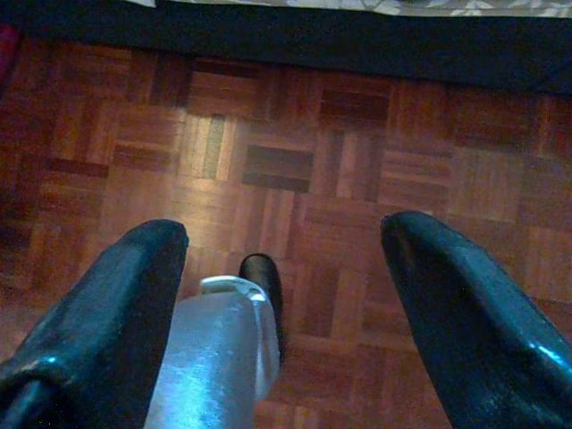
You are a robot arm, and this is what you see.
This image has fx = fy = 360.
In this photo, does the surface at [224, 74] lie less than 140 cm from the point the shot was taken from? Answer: Yes
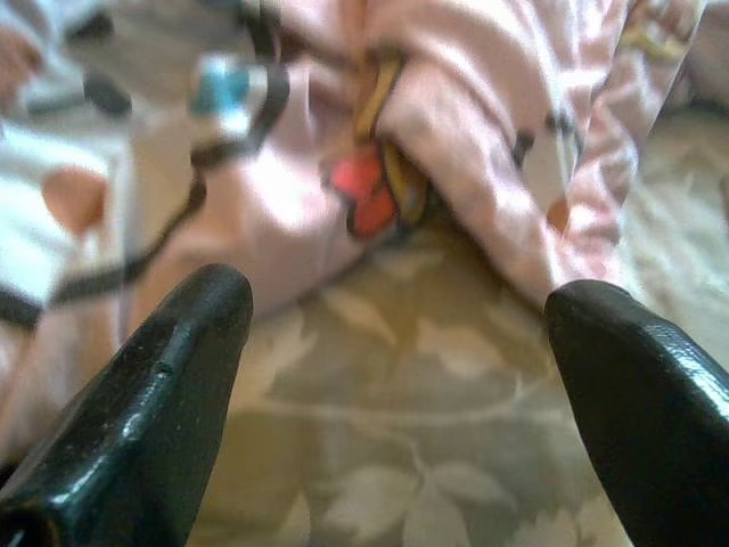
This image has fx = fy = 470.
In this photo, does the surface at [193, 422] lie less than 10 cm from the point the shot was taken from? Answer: Yes
